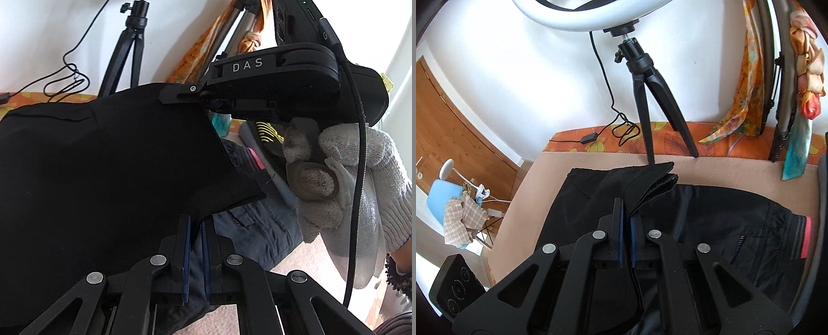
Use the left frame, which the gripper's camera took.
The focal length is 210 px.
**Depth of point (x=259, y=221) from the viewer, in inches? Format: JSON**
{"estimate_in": 11.1}

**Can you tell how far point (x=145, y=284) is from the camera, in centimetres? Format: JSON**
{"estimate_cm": 6.2}

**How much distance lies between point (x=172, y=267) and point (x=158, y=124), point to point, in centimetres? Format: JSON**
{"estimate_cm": 12.7}

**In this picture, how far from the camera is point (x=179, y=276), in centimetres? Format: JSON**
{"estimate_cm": 7.1}

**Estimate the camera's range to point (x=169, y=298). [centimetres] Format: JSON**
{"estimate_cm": 6.4}

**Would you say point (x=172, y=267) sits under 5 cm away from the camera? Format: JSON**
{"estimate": false}

